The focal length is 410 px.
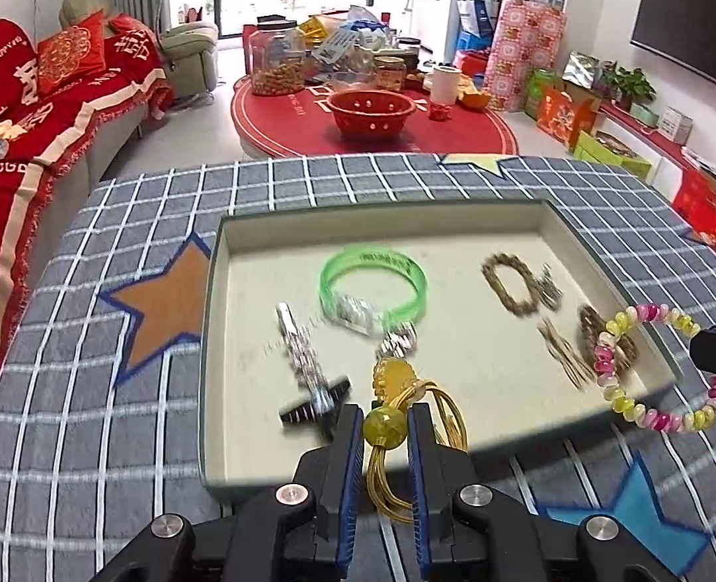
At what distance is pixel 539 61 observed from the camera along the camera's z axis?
2117 mm

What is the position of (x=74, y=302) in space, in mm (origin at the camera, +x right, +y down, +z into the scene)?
(-239, 6, 283)

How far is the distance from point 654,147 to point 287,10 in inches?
154.05

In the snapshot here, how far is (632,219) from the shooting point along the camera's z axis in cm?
40.9

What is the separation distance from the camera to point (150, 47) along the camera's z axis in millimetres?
1612

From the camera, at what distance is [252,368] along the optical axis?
9.55 inches

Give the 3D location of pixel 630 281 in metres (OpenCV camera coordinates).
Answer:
(0.253, -0.012, 0.320)

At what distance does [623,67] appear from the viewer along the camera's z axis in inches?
72.40

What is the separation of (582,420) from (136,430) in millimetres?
255

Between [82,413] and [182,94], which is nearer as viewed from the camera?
[82,413]

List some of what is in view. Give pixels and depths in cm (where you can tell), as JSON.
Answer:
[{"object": "bracelet", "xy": [647, 369]}, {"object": "grey-green tray", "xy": [211, 362], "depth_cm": 22.1}, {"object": "yellow cord necklace", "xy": [385, 428]}]

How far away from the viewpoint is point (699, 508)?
0.16m

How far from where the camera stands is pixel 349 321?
0.27 meters

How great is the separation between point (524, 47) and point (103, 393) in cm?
269.3

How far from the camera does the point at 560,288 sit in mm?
306

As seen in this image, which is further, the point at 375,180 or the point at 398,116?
the point at 398,116

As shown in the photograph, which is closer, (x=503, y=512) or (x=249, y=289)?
(x=503, y=512)

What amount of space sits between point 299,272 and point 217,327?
0.08m
